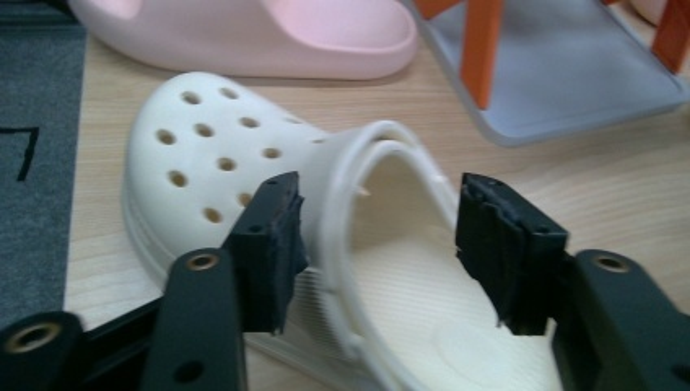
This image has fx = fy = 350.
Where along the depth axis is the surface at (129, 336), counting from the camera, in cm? Roughly 6.6 cm.
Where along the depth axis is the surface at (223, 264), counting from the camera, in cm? Roughly 6.9 cm.
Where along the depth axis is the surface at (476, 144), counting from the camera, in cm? Roughly 27.8 cm.
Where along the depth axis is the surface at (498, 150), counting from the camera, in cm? Roughly 27.9 cm.
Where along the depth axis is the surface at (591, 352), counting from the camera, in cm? Roughly 6.3 cm.
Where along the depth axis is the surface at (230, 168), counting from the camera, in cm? Roughly 18.3 cm.
